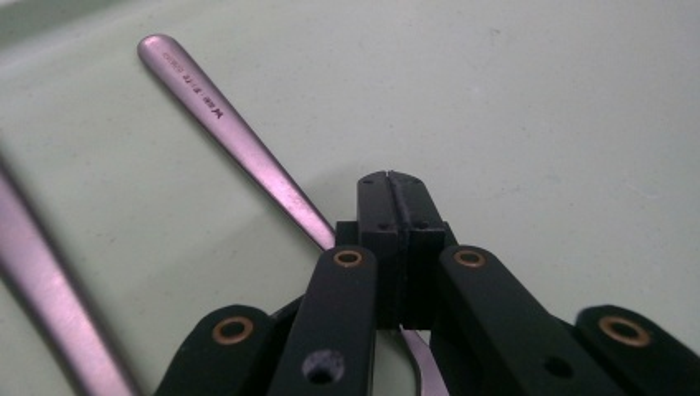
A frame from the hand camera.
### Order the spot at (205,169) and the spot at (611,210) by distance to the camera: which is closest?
the spot at (205,169)

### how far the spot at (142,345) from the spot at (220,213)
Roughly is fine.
0.04 m

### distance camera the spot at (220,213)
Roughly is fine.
0.10 m

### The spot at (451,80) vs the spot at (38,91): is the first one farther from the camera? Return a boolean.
true

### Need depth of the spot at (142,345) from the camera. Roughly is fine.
0.09 m

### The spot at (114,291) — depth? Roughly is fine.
0.09 m

